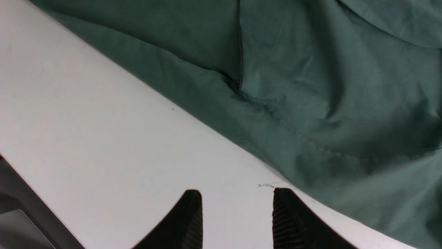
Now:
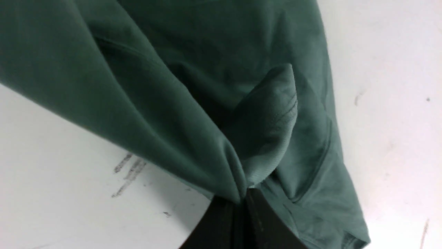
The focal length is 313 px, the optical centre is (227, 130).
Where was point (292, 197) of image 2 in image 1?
out of view
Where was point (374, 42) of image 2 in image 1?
out of view
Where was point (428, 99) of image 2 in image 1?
out of view
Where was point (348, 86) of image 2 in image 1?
out of view
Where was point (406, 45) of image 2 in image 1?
out of view
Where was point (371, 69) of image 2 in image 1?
out of view
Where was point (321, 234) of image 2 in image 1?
out of view
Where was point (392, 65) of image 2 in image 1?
out of view
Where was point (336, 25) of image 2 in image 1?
out of view
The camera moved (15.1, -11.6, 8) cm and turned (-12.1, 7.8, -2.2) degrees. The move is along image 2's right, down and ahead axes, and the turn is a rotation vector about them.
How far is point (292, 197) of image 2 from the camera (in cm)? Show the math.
In image 1: out of view, so can't triangulate
Depth by eye: about 26.5 cm
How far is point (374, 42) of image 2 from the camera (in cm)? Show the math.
In image 1: out of view, so can't triangulate
Depth by eye: about 28.4 cm
